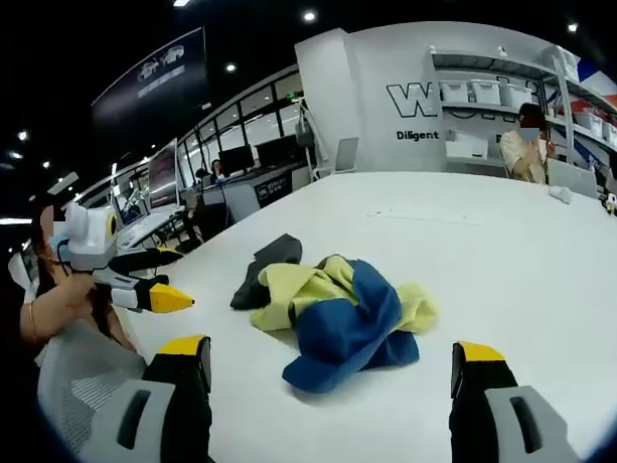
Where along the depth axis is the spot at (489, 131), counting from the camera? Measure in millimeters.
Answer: 1582 millimeters
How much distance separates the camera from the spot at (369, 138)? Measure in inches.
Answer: 97.7 inches
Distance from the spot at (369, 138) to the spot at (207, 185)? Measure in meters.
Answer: 2.442 meters
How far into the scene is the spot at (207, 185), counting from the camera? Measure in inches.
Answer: 118.0 inches
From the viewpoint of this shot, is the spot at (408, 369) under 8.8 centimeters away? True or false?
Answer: false
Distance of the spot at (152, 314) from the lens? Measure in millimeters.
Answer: 335 millimeters
